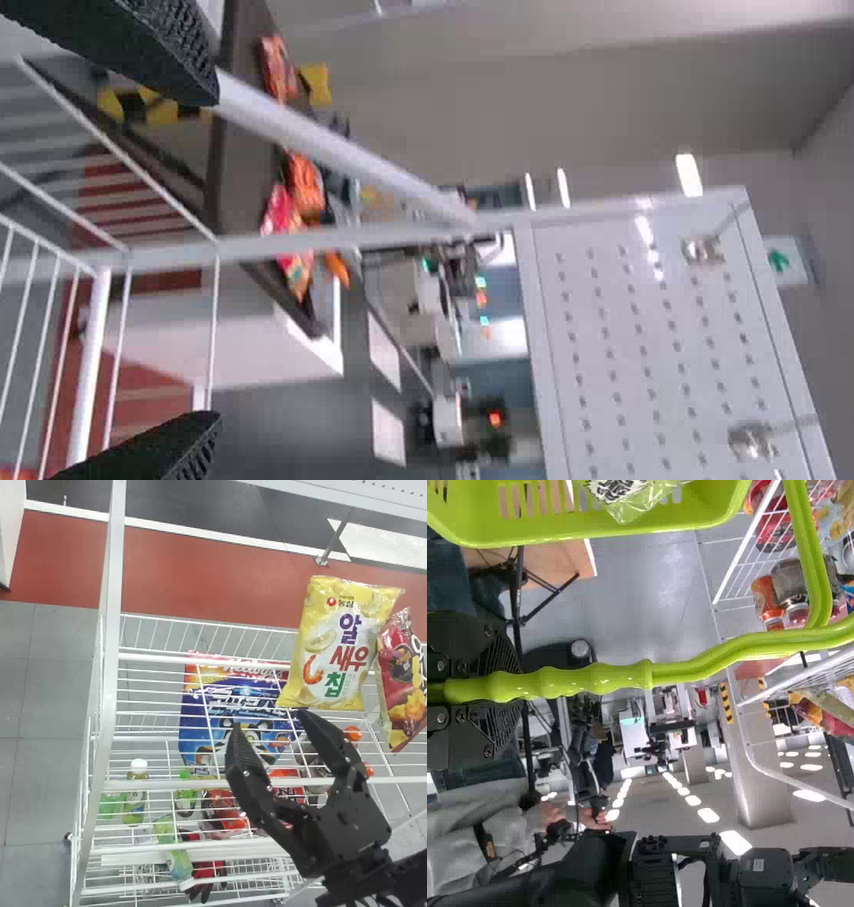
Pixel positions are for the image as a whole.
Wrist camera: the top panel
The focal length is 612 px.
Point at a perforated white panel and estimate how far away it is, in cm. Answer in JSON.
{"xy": [672, 399], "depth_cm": 43.2}
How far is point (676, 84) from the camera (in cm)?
214.5
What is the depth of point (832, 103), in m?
2.279
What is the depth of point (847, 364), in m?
2.330
